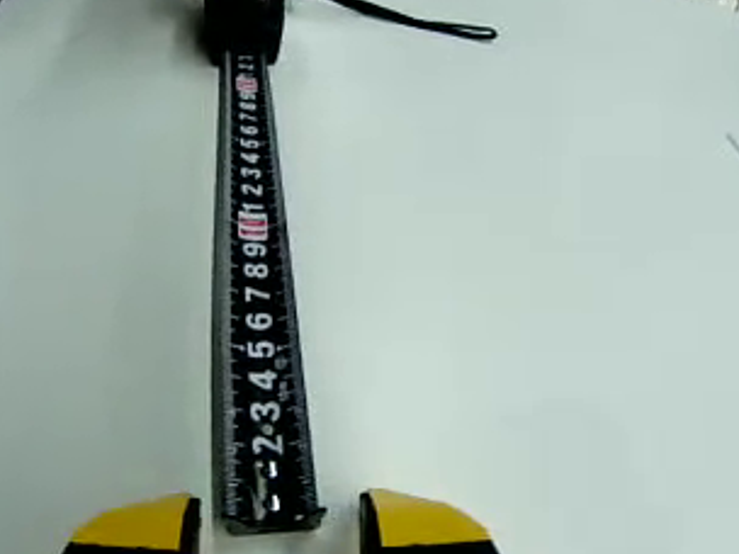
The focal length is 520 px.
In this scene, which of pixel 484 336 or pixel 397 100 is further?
pixel 397 100

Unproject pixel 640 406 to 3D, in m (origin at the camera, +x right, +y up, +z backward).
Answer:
(0.100, -0.047, -0.166)

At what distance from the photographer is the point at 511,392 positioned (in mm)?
163

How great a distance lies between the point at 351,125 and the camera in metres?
0.238

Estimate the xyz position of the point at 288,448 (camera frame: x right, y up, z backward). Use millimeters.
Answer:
(-20, -45, -128)

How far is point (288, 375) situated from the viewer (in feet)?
0.467

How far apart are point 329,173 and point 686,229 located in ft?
0.609

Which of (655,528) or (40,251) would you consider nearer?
(655,528)

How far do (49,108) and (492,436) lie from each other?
25.8cm

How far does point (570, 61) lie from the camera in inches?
12.91

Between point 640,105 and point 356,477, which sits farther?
point 640,105

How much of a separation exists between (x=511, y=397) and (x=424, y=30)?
0.849 ft

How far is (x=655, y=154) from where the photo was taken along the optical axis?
271 millimetres

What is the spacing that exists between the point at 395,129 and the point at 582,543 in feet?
0.635

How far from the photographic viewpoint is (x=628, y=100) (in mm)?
307

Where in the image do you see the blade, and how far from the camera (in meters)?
(256, 263), 0.166 meters

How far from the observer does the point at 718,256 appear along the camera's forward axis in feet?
0.736

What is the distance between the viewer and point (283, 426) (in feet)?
0.432
